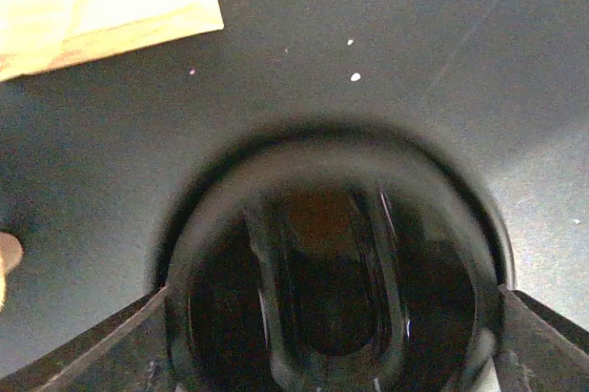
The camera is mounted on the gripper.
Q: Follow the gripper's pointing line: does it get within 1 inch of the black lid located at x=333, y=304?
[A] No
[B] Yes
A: A
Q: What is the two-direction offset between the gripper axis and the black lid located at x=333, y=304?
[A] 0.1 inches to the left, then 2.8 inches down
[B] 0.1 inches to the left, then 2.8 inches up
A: A
